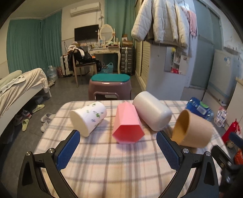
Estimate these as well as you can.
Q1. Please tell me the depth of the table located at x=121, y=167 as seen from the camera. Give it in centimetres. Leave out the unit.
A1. 15.4

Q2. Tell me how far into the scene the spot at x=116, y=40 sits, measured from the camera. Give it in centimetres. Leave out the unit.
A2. 204.0

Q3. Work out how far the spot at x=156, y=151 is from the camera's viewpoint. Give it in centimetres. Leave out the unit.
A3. 17.8

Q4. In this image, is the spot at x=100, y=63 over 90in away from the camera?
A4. No

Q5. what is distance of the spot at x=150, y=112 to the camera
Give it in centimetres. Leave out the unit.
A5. 21.5

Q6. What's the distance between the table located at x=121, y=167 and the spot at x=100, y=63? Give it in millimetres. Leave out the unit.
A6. 1699

